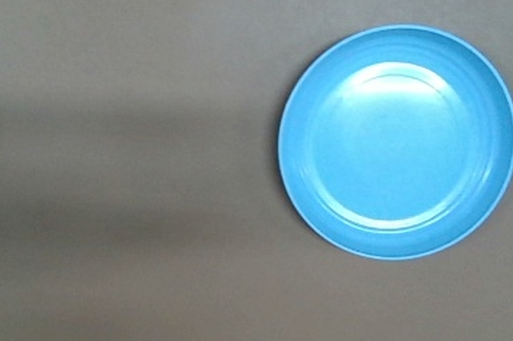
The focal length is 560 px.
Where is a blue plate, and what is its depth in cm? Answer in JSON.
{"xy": [399, 135], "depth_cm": 48.1}
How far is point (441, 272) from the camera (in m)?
0.510
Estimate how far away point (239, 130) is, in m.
0.487
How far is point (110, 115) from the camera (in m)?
0.486
